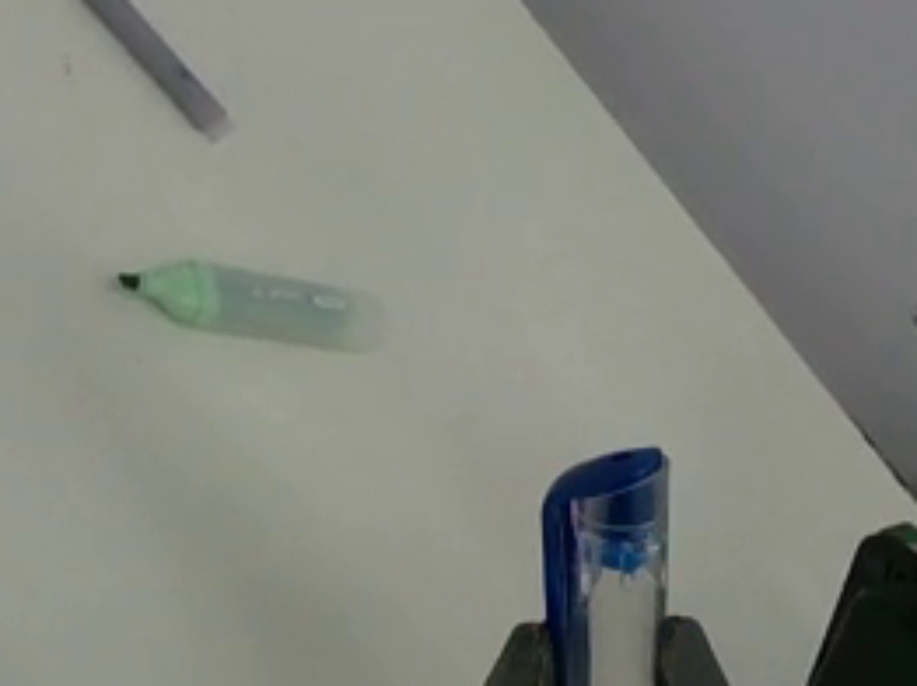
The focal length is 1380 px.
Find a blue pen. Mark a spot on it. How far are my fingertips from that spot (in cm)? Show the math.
Where the fingertips would meet: pixel (602, 653), depth ≈ 14.9 cm
Blue pen: pixel (610, 502), depth ≈ 13.4 cm
Forward = object depth - fingertip depth = 13.4 - 14.9 = -1.5 cm
Right of the fingertips ≈ 0.1 cm
Down from the fingertips ≈ -1.7 cm
Distance = sqrt(forward^2 + right^2 + down^2) = sqrt((-1.5)^2 + 0.1^2 + (-1.7)^2) = 2.3 cm
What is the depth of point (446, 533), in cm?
50.5
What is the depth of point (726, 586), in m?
0.61
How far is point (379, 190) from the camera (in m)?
0.56
